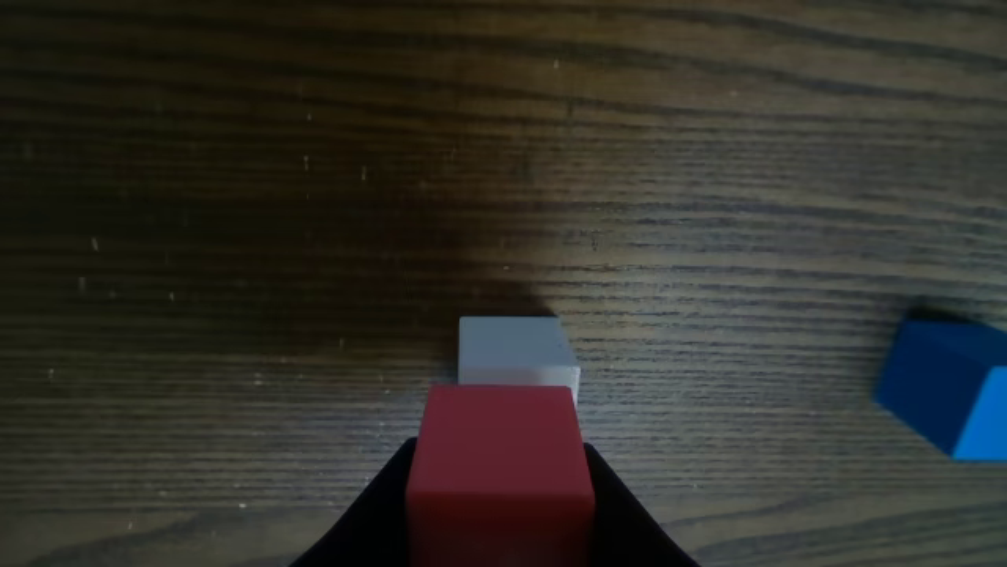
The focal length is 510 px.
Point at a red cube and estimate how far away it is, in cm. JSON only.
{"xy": [499, 433], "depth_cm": 8.3}
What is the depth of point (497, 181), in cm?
12.0
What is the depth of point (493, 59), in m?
0.111
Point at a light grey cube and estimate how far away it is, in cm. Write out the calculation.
Pixel: (513, 355)
Edge pixels: (458, 353), (576, 360)
Size in pixels = √((576 - 458)² + (360 - 353)²) = 118 px
Actual size ≈ 2.5 cm
Distance = focal length · actual size / size in pixels = 510 · 2.5 / 118 = 10.8 cm
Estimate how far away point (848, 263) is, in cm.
13.3
